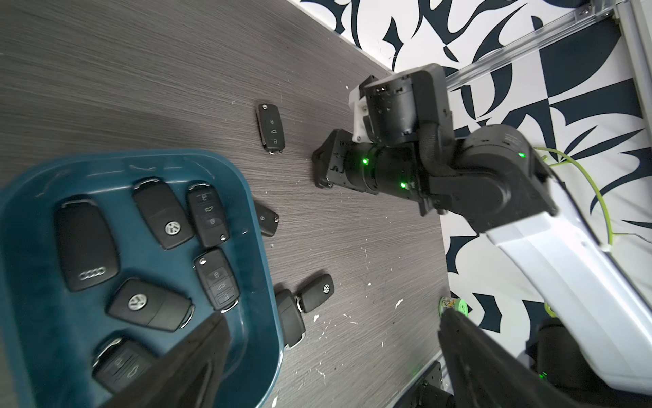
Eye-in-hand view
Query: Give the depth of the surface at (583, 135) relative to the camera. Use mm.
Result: I'd say 548 millimeters.
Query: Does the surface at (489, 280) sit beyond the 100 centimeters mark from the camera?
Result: no
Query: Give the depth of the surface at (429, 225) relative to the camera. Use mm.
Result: 681 millimeters, roughly.
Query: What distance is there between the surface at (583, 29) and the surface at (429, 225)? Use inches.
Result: About 22.2 inches, straight-line.
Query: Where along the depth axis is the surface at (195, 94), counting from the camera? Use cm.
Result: 28.5 centimeters.
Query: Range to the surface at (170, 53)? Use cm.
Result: Looks like 27.3 centimeters.
